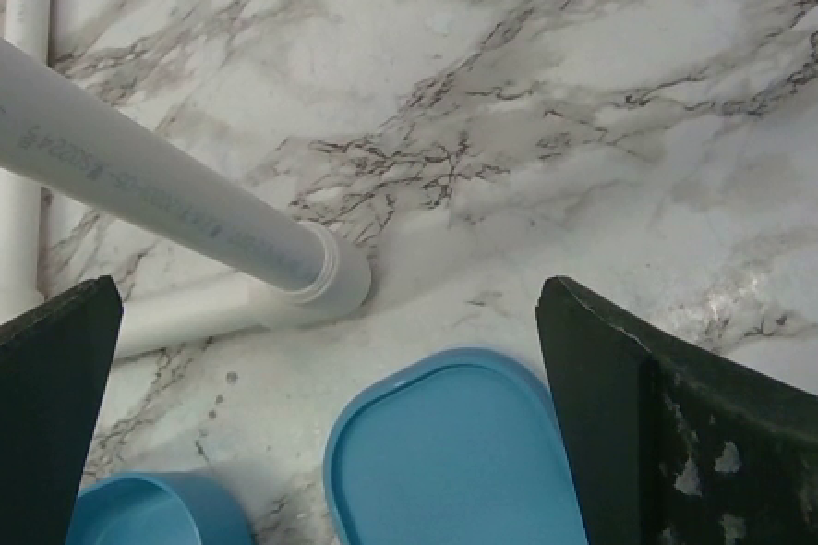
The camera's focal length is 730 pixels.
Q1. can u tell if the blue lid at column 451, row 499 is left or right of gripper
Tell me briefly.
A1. Right, no doubt.

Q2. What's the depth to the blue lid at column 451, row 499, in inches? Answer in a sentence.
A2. The camera is 10.9in from the blue lid at column 451, row 499.

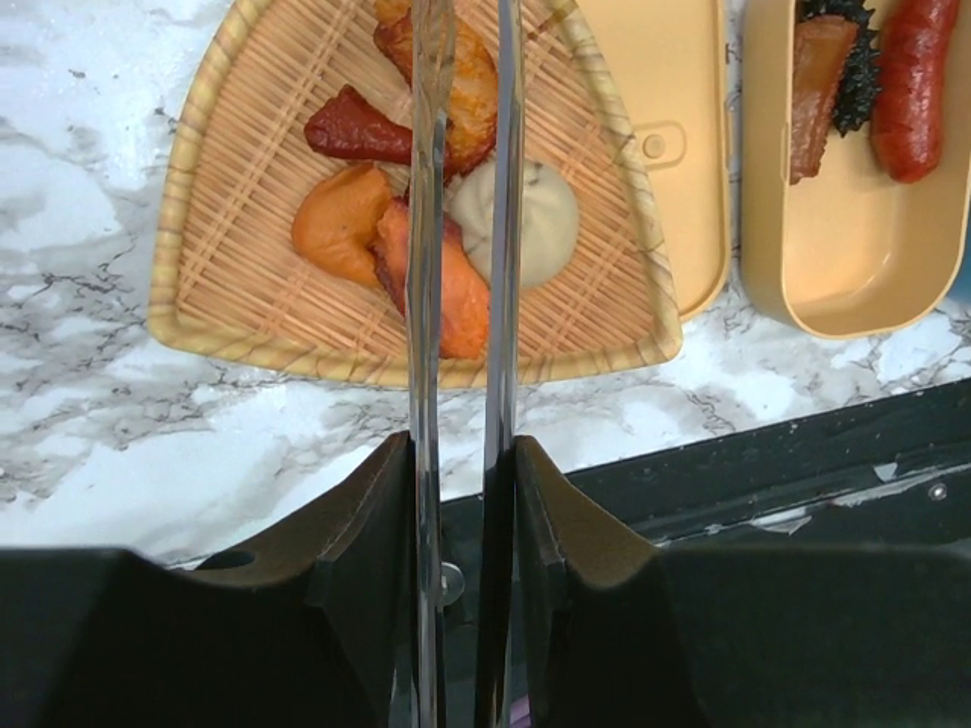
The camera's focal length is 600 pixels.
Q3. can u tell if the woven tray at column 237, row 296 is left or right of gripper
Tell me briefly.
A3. Left, no doubt.

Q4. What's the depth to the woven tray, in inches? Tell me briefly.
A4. The camera is 10.3in from the woven tray.

